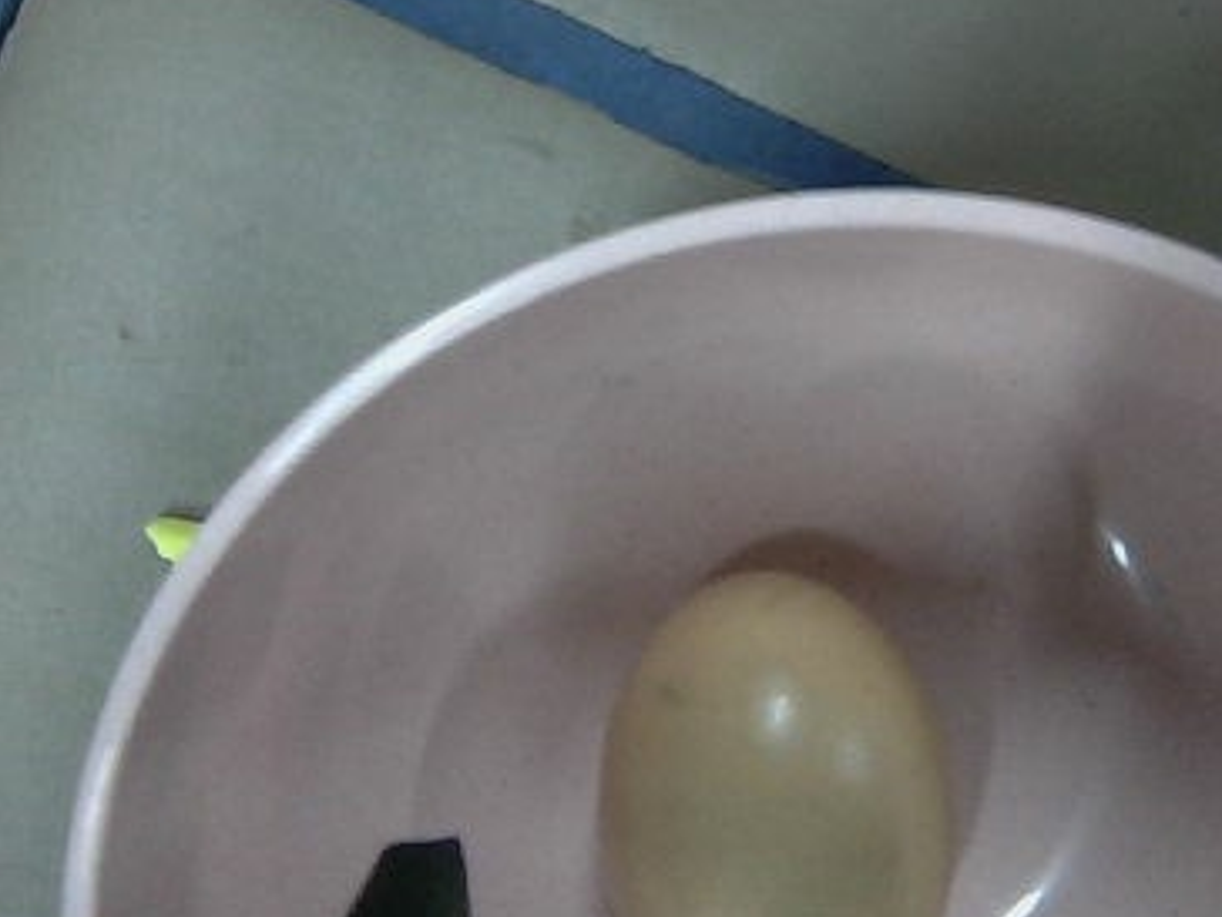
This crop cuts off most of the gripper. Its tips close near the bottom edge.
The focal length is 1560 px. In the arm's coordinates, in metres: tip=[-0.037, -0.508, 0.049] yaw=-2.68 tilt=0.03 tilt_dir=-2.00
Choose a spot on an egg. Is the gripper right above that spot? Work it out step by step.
Egg: at (777, 791)
Going straight down, the gripper lands at: (916, 795)
Error right in the image ≈ -0.016 m
Error up in the image ≈ 0.001 m
Image right, in the arm's axes = (cos(yaw), sin(yaw)) = (cos(-2.68), sin(-2.68)) = (-0.895, -0.445)
Image up, in the arm's axes = (-sin(yaw), cos(yaw)) = (0.445, -0.895)
Move = error right · image right + error up · image up = -0.016 · (-0.895, -0.445) + 0.001 · (0.445, -0.895) = (0.015, 0.006) m
Target = tip + move = (-0.037, -0.508) + (0.015, 0.006) = (-0.022, -0.502) m
Length of the move = √(0.015² + 0.006²) = 0.016 m
Lined up (within 0.02 m)? 0.016 < 0.02, so yes
